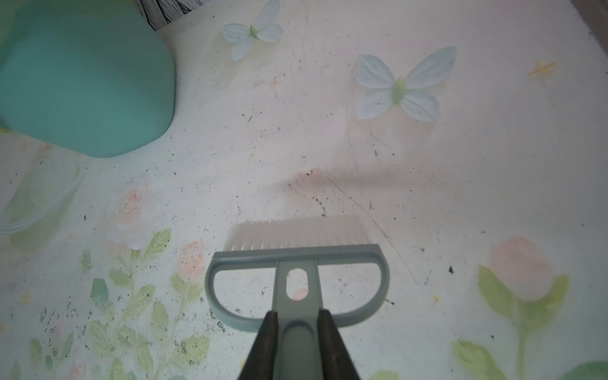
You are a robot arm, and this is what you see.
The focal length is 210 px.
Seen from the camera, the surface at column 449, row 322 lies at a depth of 180 millimetres.
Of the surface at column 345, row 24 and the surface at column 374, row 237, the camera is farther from the surface at column 345, row 24.
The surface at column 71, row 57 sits 218 millimetres from the camera.
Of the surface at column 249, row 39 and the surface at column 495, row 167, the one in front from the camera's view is the surface at column 495, row 167.
